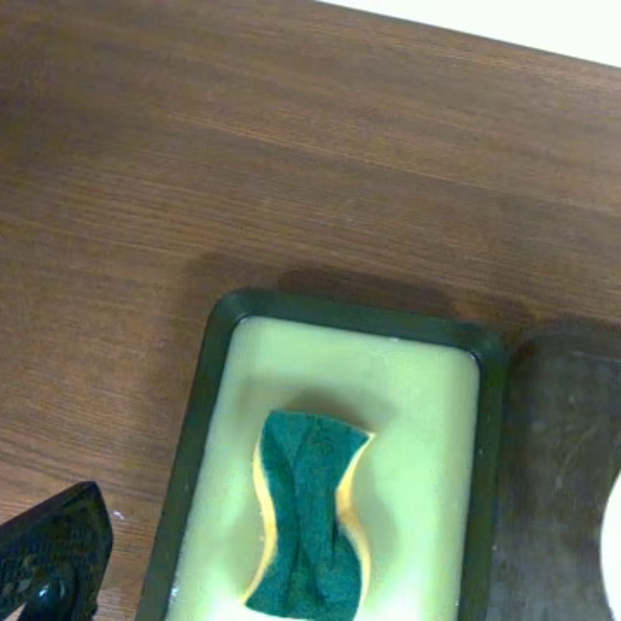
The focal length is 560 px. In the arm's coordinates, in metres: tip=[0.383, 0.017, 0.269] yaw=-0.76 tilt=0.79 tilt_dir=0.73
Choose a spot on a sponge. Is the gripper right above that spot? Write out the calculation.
Sponge: pixel (313, 570)
Where the gripper would land: (348, 505)
Gap right in the image ≈ -0.019 m
Gap up in the image ≈ -0.036 m
Image right, in the arm's axes = (cos(yaw), sin(yaw)) = (cos(-0.76), sin(-0.76)) = (0.725, -0.689)
Image up, in the arm's axes = (-sin(yaw), cos(yaw)) = (0.689, 0.725)
Move = gap right × image right + gap up × image up = -0.019 × (0.725, -0.689) + (-0.036) × (0.689, 0.725) = (-0.039, -0.013) m
Target = tip + move = (0.383, 0.017) + (-0.039, -0.013) = (0.344, 0.004) m
Distance to move = √((-0.039)² + (-0.013)²) = 0.041 m
Lined up (within 0.02 m)? 0.041 ≥ 0.02, so no
